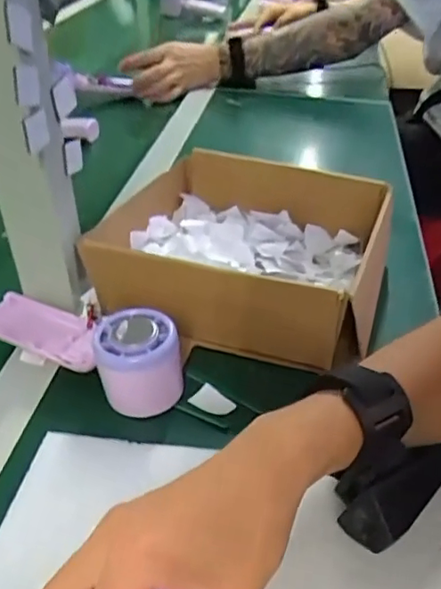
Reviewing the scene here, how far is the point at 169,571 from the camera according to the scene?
218 millimetres

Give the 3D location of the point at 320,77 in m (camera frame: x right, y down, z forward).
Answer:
(0.177, -0.369, 1.080)

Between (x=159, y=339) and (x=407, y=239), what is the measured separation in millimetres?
380

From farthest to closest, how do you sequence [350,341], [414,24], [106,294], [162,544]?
[414,24], [106,294], [350,341], [162,544]

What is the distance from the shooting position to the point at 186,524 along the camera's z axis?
0.228m

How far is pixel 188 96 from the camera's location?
3.483ft

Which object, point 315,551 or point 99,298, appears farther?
point 99,298

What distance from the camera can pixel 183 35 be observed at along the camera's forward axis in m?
1.536

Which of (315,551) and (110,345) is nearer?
(315,551)

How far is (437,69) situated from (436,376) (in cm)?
111.8

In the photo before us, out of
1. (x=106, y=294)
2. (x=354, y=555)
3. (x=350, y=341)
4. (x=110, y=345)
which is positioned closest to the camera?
(x=354, y=555)

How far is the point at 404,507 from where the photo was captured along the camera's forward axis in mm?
276

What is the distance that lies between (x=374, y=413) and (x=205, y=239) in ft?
0.976

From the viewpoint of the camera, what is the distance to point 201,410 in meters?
0.395

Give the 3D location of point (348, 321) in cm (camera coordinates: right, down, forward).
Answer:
(9.1, 2.0, 40.0)

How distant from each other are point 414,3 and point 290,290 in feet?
2.917

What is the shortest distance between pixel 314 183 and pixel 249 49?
0.528 meters

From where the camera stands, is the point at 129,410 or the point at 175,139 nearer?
the point at 129,410

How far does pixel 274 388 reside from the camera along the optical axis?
412 millimetres

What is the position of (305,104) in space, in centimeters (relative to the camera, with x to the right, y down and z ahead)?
(14.2, -30.5, 101.2)

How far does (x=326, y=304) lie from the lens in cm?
39.1

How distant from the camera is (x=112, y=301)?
45.9cm

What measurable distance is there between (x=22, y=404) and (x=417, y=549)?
0.275 m
